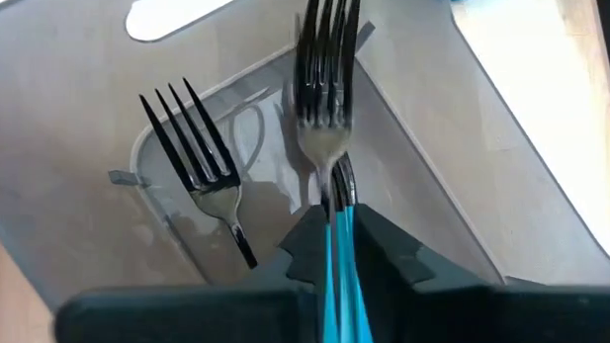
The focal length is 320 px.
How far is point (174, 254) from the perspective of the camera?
137 mm

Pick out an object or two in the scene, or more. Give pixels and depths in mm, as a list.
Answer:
- blue-handled fork (324, 122): 117 mm

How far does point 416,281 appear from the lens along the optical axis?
0.061 m

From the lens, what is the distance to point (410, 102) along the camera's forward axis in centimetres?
16.9

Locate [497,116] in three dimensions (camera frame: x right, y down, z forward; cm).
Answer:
(10.8, -3.1, 17.9)

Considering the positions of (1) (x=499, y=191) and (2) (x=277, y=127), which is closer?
(2) (x=277, y=127)

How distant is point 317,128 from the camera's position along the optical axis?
0.117 metres

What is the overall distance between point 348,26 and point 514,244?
144 millimetres

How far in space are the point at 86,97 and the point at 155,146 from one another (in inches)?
1.41

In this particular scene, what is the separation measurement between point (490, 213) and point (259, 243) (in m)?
0.123

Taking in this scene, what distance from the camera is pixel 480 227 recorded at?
6.63 inches

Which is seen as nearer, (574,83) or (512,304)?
(512,304)

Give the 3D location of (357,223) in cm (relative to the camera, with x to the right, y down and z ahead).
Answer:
(1.5, 1.5, 9.2)

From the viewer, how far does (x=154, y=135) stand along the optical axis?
140mm

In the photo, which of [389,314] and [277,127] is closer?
[389,314]

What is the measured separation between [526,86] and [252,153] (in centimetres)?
16.3

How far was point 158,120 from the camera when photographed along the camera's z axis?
0.135 m

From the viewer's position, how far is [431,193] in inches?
6.46
